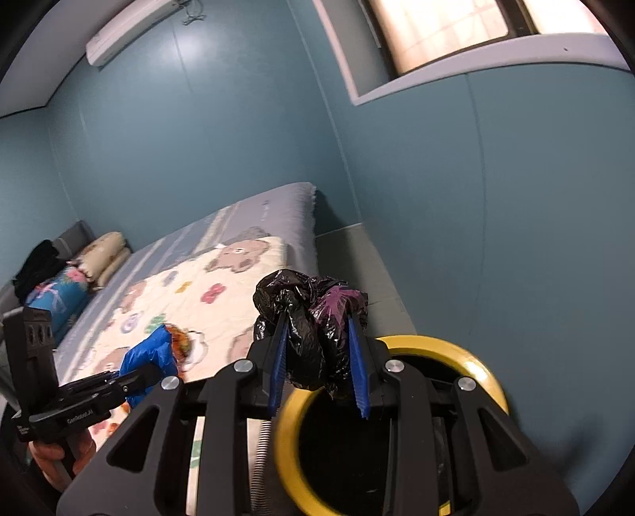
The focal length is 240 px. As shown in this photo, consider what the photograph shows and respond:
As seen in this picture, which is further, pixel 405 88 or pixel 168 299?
pixel 168 299

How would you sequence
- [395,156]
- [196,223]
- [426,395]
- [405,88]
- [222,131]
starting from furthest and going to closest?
[196,223] → [222,131] → [395,156] → [405,88] → [426,395]

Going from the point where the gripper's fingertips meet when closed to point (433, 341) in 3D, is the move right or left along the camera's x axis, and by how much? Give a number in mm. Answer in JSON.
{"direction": "right", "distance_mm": 155}

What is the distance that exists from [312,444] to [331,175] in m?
1.666

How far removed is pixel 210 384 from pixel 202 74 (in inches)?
76.33

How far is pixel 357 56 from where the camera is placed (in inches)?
25.78

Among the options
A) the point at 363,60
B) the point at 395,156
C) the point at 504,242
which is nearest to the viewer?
the point at 504,242

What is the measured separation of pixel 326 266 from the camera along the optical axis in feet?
5.096

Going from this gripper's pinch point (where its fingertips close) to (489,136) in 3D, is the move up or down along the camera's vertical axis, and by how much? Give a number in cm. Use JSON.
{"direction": "up", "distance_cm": 17.1}

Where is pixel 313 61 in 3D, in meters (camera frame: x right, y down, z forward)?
(-0.035, -1.289, 1.219)

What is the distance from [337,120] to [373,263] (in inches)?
35.39

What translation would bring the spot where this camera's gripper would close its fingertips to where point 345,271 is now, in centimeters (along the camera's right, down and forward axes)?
(15.8, 4.4, 131.7)

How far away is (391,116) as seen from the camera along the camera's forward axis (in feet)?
1.556

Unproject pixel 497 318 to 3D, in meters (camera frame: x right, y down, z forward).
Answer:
(0.266, 0.091, 0.285)

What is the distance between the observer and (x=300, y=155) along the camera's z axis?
160.6 cm

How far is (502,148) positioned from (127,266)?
2.166 meters

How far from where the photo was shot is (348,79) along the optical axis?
0.706 m

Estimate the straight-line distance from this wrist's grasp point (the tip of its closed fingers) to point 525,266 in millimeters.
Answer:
245

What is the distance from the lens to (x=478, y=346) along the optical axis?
359 mm

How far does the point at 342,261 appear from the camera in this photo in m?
1.545

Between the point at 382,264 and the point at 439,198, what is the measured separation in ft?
3.271

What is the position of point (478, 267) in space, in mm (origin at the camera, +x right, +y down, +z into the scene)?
(248, 16, 321)

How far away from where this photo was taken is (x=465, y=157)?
0.266m

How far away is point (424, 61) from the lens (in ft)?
1.527

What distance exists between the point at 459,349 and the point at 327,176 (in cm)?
159.9

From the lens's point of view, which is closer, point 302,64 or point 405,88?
point 405,88
